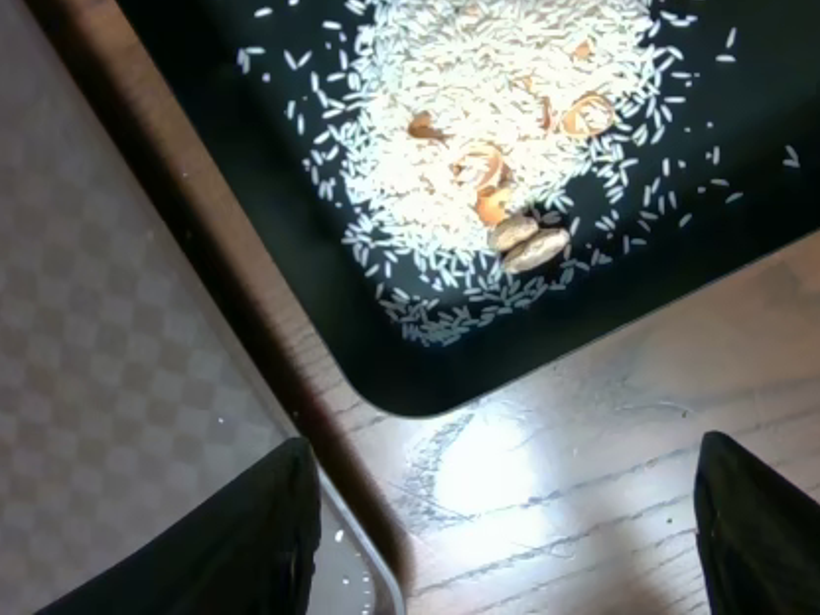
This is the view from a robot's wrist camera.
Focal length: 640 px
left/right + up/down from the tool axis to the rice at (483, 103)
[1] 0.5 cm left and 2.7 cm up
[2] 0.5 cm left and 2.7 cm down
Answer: 1
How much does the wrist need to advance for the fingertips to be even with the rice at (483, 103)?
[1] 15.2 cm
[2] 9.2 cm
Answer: 1
